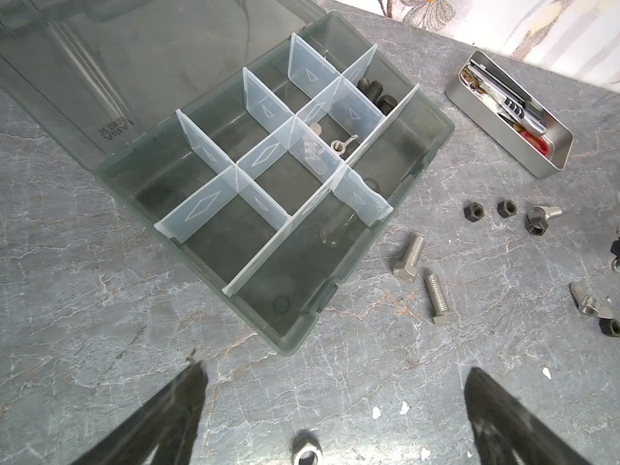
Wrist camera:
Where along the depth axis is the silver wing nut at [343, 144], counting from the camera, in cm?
28.9
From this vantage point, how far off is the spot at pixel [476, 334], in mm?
278
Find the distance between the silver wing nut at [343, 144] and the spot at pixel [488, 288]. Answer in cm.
23.8
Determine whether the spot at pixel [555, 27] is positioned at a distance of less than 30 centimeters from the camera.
Nope.
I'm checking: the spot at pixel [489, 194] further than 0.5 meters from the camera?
Nope.
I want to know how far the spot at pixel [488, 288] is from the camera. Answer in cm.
29.7
